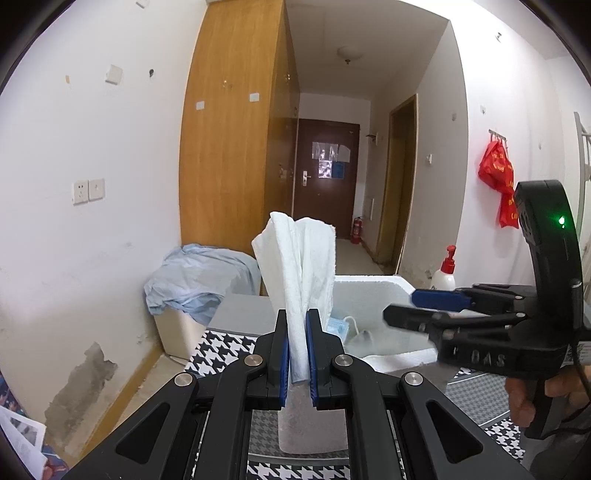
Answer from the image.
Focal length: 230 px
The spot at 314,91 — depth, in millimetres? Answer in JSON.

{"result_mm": 3051}

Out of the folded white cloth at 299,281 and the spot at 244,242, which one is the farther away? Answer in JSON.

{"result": "spot at 244,242"}

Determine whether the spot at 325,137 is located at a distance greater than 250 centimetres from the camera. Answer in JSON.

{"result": true}

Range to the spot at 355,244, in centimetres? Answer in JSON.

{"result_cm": 371.2}

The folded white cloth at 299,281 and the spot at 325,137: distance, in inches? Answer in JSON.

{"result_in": 151.9}

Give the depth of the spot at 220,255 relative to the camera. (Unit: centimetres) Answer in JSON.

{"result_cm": 134.1}

